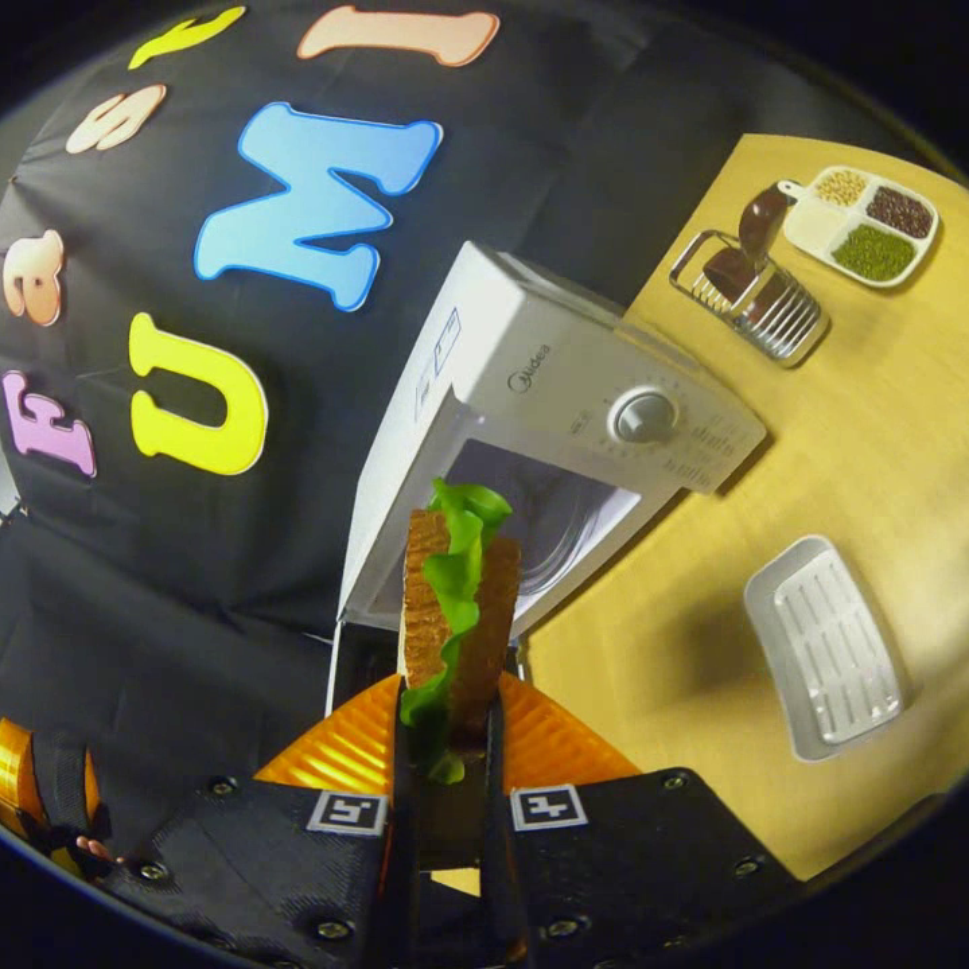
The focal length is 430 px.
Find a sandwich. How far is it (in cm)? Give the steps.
Pixel: (438, 627)
Edges: (399, 627), (508, 639)
Apparent size = √((508 - 399)² + (639 - 627)²) = 110 px
True size ≈ 3.3 cm
Distance from the camera = focal length × true size / apparent size = 430 × 3.3 / 110 = 12.9 cm
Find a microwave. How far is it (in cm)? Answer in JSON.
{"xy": [557, 408], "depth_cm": 25.1}
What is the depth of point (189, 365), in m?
0.590
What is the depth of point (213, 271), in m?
0.487
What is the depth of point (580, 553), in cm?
42.2
